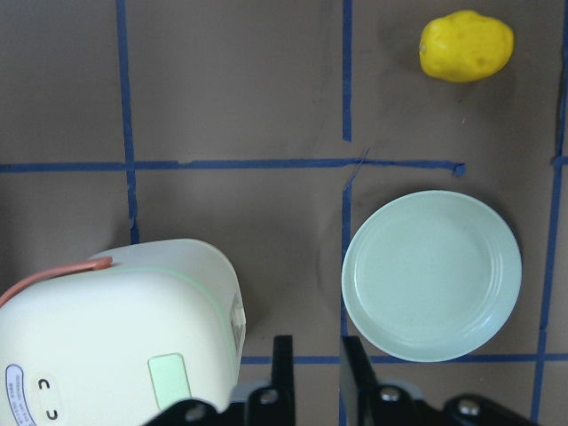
(1) Depth to the spot at pixel <410, 351>, please. Measure in cm.
Solution: 47.2 cm
(2) In three-dimensional space, how far apart are the spot at pixel <410, 351> and the spot at pixel <90, 64> (cm)?
Solution: 47.9 cm
(3) Camera distance of the spot at pixel <527, 70> (cm)?
Solution: 44.0 cm
(4) distance from camera to the spot at pixel <314, 92> (cm)?
Solution: 44.5 cm
